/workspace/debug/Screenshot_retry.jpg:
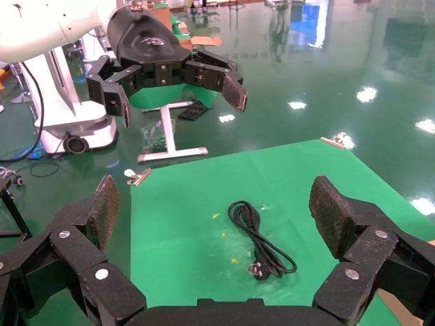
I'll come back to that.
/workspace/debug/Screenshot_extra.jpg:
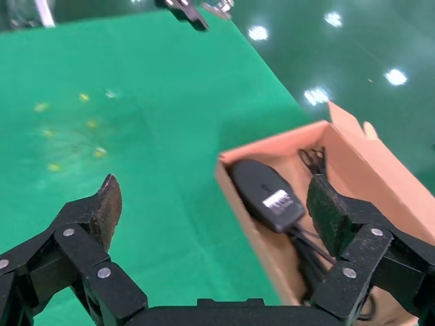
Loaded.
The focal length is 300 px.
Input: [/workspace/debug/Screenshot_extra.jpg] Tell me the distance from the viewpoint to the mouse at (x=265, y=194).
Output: I'd estimate 351 millimeters.
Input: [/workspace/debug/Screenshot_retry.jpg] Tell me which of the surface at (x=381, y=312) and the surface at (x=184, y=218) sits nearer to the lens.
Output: The nearer one is the surface at (x=381, y=312).
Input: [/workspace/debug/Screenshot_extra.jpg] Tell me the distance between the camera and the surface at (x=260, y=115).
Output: The surface at (x=260, y=115) sits about 506 millimeters away.
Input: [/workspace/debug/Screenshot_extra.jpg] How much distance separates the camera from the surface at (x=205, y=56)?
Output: Estimated at 580 millimeters.
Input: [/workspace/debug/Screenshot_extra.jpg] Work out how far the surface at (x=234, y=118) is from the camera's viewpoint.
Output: I'd estimate 492 millimeters.
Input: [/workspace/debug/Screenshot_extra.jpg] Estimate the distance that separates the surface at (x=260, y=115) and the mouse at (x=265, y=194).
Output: Best guess: 194 millimeters.
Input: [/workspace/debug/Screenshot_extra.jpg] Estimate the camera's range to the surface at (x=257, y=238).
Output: 340 millimeters.
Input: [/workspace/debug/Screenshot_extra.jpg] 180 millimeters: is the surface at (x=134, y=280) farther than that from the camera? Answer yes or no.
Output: yes
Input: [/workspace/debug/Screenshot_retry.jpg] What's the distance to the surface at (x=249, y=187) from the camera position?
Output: Maybe 743 millimeters.
